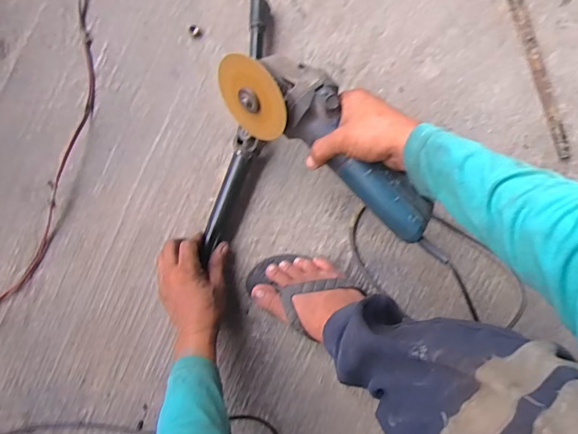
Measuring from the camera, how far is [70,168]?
0.58 meters

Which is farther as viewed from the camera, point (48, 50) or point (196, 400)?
point (48, 50)

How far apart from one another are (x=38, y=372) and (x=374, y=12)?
711 millimetres

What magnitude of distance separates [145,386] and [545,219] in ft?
1.79

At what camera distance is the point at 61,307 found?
59.0 centimetres

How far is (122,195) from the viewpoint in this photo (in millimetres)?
589

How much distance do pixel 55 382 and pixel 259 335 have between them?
0.30 metres

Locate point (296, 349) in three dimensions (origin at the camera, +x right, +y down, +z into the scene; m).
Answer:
(0.011, 0.195, 0.616)

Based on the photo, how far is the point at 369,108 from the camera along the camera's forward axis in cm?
43.1

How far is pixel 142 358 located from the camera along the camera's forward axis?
599 millimetres

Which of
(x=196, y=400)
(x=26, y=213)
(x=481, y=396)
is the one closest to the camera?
(x=481, y=396)

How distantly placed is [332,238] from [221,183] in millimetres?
180

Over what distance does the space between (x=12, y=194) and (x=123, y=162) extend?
0.15 meters

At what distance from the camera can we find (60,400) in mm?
597

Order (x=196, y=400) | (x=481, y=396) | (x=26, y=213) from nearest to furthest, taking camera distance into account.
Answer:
(x=481, y=396)
(x=196, y=400)
(x=26, y=213)

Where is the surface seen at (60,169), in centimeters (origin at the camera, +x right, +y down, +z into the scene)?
(-31.2, -6.5, 56.9)

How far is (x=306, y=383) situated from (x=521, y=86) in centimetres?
54.6

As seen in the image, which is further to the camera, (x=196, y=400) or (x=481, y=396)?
(x=196, y=400)

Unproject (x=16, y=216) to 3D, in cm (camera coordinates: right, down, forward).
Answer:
(-37.1, -0.1, 56.7)

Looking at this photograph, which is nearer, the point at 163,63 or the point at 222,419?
the point at 222,419

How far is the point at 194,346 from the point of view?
517 mm

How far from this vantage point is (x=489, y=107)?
0.62 metres

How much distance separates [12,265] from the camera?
0.59 metres
